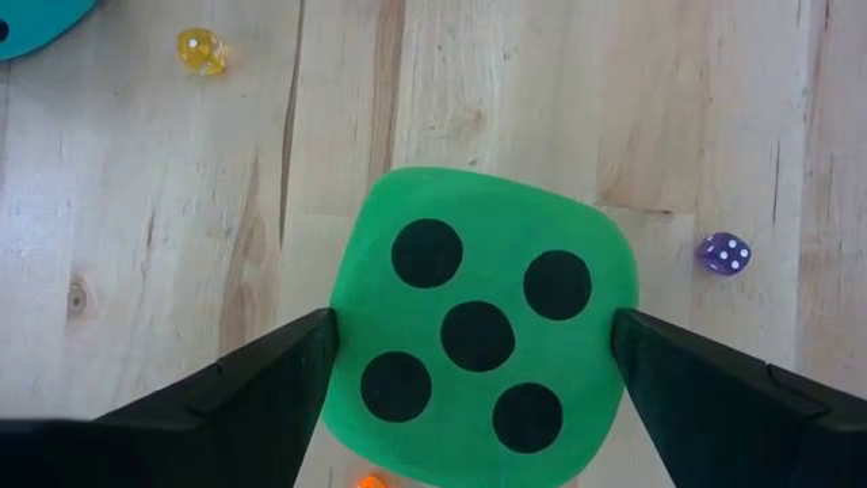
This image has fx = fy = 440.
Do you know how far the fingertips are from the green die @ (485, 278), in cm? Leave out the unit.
1.2
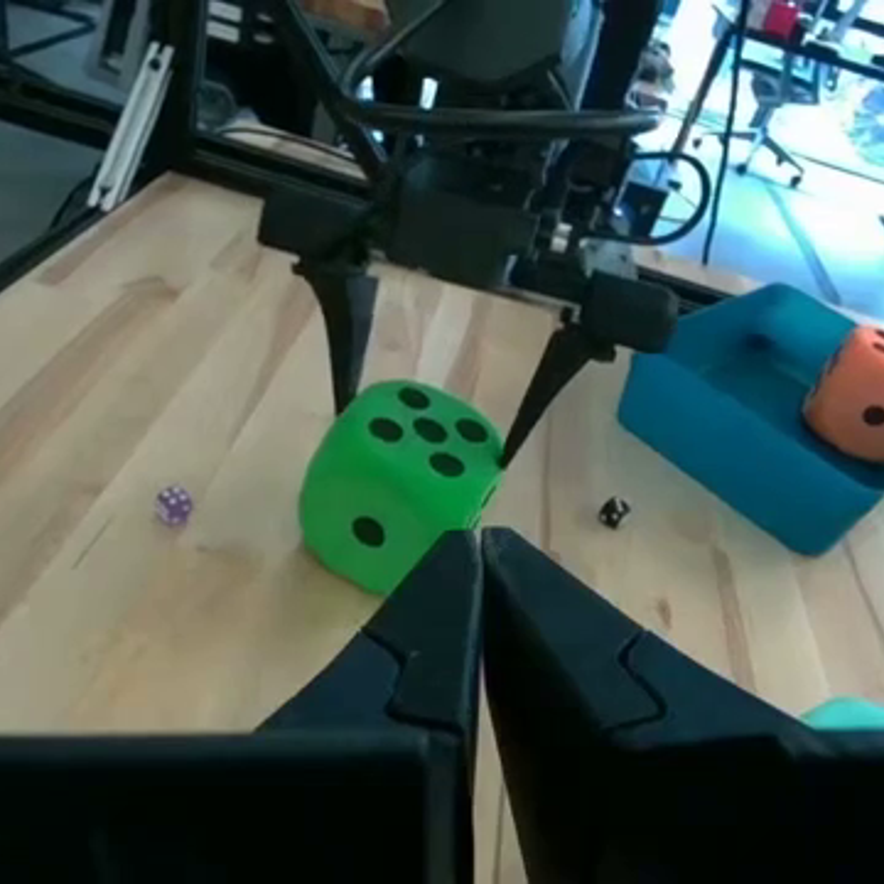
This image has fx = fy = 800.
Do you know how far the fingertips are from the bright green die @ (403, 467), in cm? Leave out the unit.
24.6
